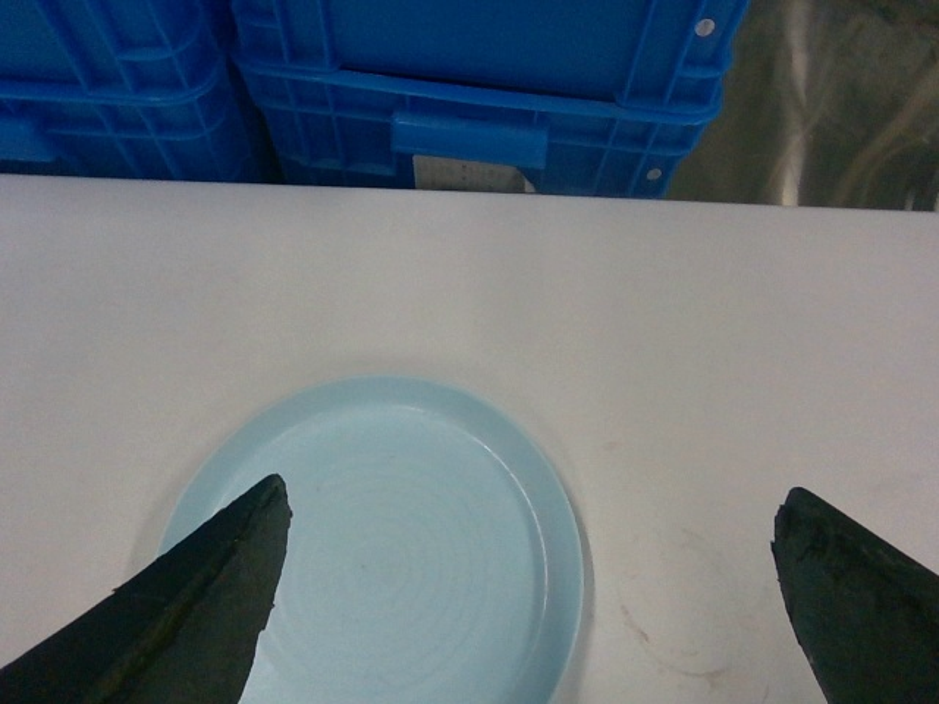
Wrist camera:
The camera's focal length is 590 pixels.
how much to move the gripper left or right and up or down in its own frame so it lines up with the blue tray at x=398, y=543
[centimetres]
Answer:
left by 4.7, then down by 13.7
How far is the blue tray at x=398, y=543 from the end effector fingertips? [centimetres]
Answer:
18.6
